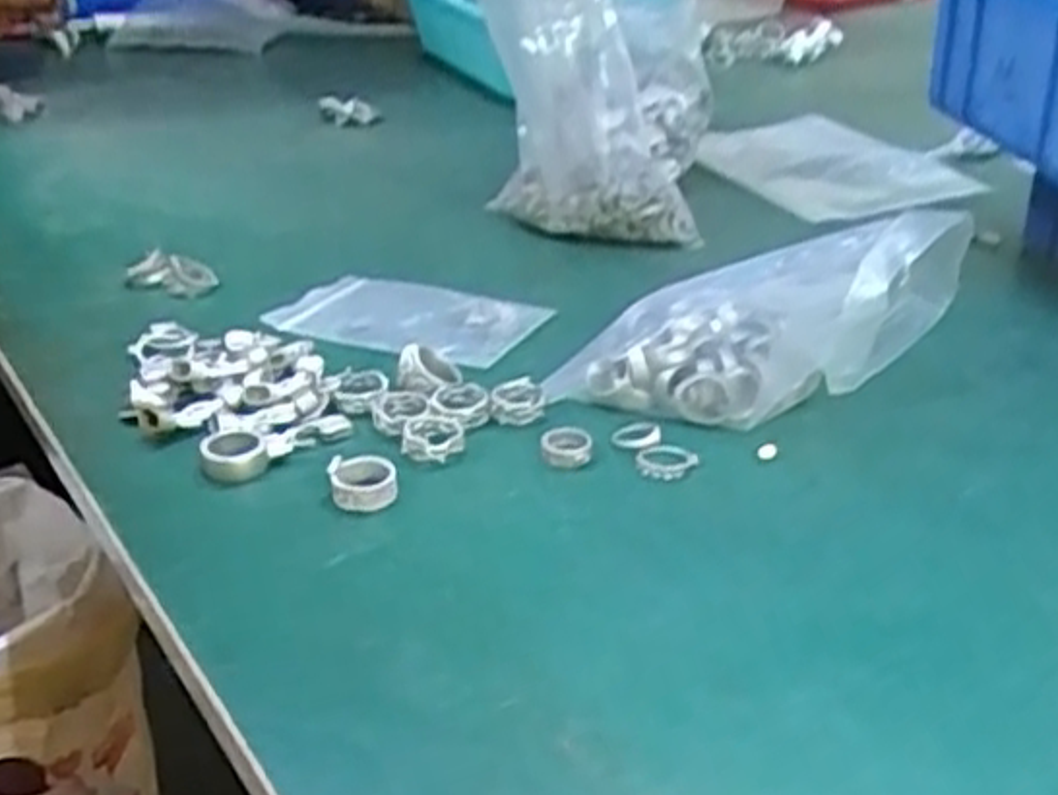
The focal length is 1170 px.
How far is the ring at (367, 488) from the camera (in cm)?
45.0
